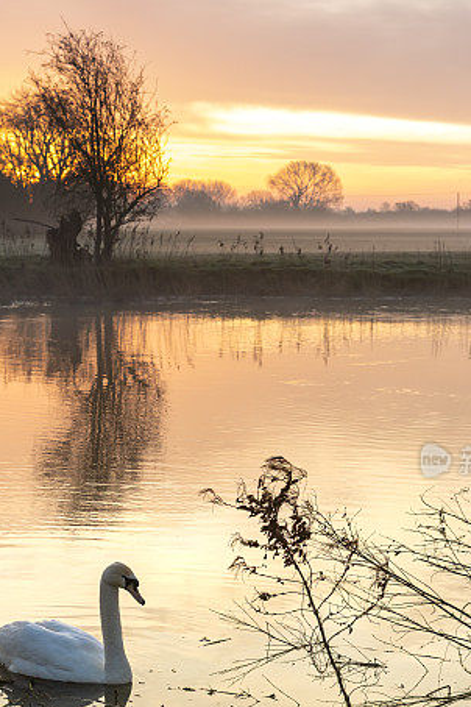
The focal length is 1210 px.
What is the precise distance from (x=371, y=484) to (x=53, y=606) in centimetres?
541

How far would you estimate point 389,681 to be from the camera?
8.46m

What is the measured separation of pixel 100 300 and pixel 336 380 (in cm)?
2089

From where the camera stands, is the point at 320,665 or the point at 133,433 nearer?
the point at 320,665

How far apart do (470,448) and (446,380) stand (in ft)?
25.4

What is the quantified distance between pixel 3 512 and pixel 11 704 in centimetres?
540

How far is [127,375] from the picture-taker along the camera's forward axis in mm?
26296

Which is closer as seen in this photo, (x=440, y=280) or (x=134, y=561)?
(x=134, y=561)

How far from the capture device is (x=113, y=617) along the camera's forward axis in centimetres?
865

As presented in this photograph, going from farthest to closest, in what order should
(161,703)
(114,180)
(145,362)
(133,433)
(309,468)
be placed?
(114,180) → (145,362) → (133,433) → (309,468) → (161,703)

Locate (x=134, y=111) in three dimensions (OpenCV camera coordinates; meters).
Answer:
(-4.15, -9.94, 51.20)

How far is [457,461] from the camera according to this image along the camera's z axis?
16.3 meters

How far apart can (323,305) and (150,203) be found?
10.4 meters

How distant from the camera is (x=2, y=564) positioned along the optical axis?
1144 centimetres

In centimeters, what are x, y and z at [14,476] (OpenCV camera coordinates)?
(-289, 161, 1582)

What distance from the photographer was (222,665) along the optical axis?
8.79 meters

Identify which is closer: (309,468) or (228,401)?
(309,468)

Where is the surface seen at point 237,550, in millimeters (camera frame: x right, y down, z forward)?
(23, 1940, 11860)

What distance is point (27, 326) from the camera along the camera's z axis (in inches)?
1430

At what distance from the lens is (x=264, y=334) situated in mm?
34925

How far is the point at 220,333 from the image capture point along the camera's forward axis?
35.2 m

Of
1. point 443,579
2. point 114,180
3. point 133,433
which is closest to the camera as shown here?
point 443,579

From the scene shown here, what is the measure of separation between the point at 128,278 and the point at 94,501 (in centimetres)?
3251
